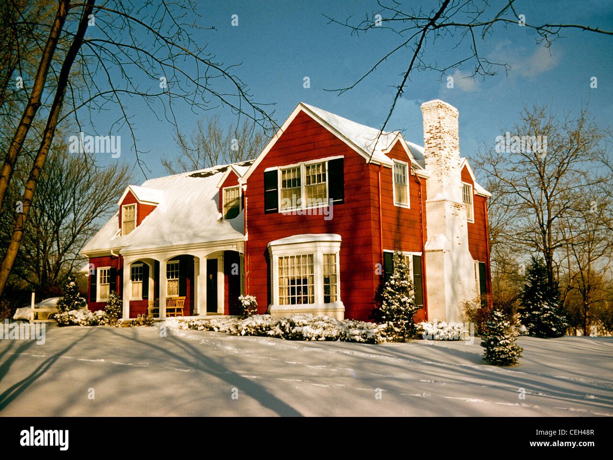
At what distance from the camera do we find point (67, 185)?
3271 centimetres

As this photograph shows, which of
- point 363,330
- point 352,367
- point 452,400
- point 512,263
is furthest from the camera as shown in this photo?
point 512,263

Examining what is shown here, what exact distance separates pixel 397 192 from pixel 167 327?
9.44m

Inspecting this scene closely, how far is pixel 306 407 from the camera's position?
7203 mm

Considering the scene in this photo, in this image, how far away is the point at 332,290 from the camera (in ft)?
54.7

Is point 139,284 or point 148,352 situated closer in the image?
point 148,352

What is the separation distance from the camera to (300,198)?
18.0 meters

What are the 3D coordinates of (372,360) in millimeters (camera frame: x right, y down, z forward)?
(1427, 2831, 11068)

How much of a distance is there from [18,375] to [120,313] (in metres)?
12.8

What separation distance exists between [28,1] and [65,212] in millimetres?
24813

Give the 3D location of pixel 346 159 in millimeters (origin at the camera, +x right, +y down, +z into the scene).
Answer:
(1335, -2380, 17092)

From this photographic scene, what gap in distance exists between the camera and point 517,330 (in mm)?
11876

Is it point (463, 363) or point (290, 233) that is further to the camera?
point (290, 233)

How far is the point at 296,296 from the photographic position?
17.2 metres

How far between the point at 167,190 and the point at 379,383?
2056 centimetres

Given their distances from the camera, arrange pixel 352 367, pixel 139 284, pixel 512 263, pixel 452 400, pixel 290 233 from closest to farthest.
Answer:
pixel 452 400
pixel 352 367
pixel 290 233
pixel 139 284
pixel 512 263

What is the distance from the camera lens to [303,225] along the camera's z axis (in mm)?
17797

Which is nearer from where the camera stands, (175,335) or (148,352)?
(148,352)

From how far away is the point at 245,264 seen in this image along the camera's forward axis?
62.4ft

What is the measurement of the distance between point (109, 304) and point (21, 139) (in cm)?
1813

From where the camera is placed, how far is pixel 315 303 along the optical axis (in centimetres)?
1677

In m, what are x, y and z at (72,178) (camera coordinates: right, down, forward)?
(-15.07, -3.33, 32.80)

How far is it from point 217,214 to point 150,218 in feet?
15.6
